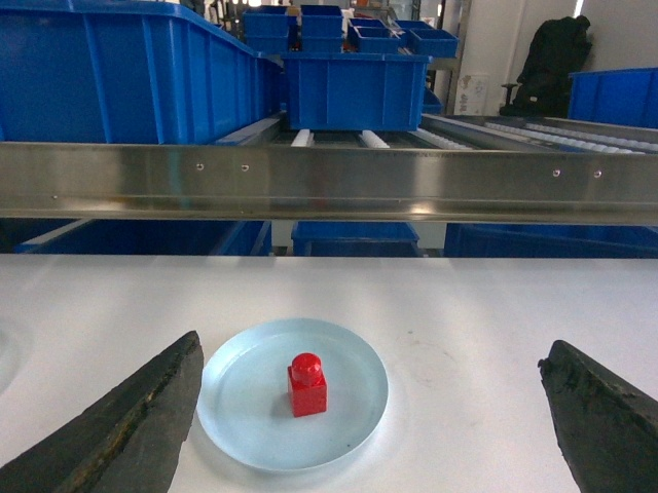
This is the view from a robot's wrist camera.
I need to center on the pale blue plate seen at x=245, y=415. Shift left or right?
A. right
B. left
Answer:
B.
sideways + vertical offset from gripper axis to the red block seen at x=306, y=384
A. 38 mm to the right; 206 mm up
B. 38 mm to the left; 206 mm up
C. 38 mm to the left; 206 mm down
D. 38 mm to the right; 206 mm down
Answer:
C.
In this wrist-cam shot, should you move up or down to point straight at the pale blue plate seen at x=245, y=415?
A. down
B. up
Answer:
A.
